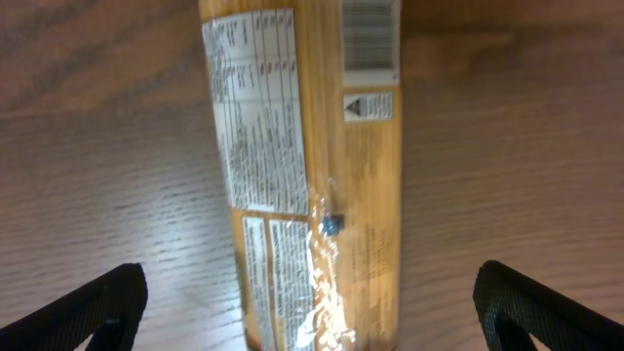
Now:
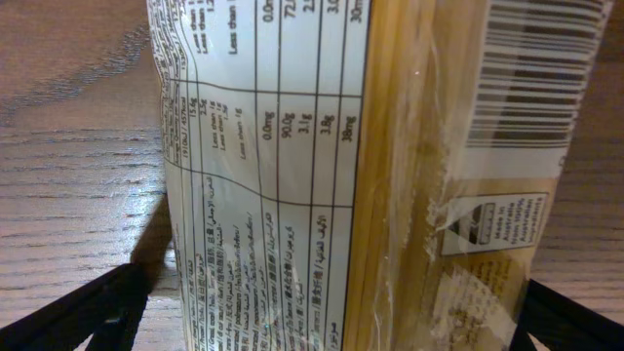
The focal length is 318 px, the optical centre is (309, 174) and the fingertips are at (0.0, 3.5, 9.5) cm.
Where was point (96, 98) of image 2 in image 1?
[170, 86]
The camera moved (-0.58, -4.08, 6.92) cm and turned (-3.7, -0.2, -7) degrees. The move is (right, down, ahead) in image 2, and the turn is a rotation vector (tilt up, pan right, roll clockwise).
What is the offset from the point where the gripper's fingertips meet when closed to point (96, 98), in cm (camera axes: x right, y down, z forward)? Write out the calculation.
In image 1: (170, 86)
Lens distortion: small
Without the rotation = (170, 86) rotated by (3.7, 0.2, 7) degrees = (182, 47)
Parallax in x = 182 - 96 = 86 px
Pixels from centre = 182 - 309 = -127 px
Depth = (focal length × move right - pixels from centre × move ahead) / parallax = (318 × (-0.58) - (-127) × 6.92) / 86 = (-184.44 - (-878.84)) / 86 = 694.4 / 86 = 8.1 cm
Right of the camera = (x - centre x) × depth / focal length = (96 - 309) × 8.1 / 318 = -5.4 cm
Down from the camera = (y - centre y) × depth / focal length = (98 - 174) × 8.1 / 318 = -1.9 cm
From the fingertips = (right, down, depth) - fingertips = (-5.4, -1.9, 8.1) - (0.0, 3.5, 9.5) = (-5.4, -5.4, -1.4) cm
Is that point where the fingertips would close? no
